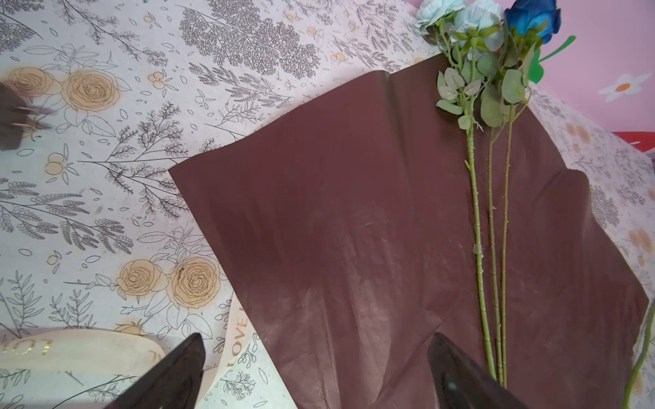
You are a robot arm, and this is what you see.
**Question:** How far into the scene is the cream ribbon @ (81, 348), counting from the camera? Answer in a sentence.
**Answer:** The cream ribbon @ (81, 348) is at a depth of 16.0 cm.

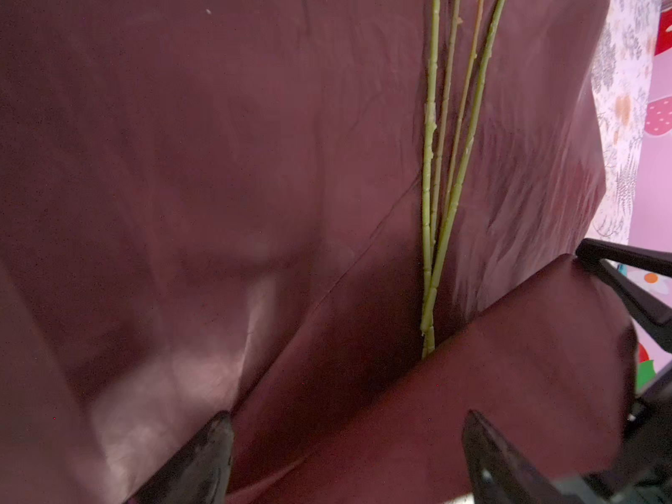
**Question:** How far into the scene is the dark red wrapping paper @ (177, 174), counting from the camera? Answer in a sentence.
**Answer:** The dark red wrapping paper @ (177, 174) is at a depth of 12.1 cm.

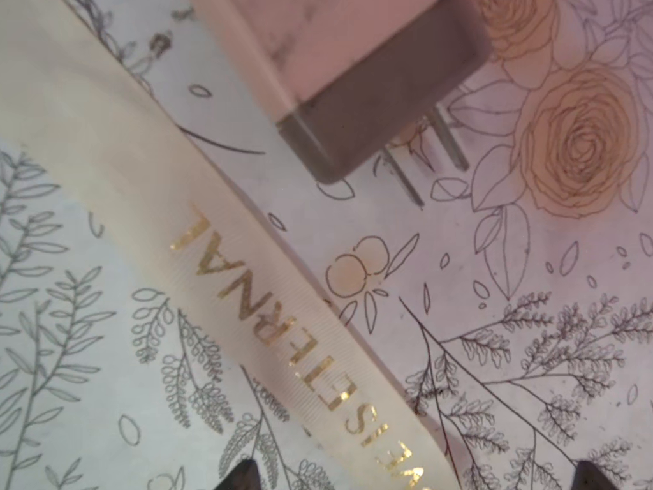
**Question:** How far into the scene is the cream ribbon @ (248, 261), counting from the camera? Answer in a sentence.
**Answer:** The cream ribbon @ (248, 261) is at a depth of 10.6 cm.

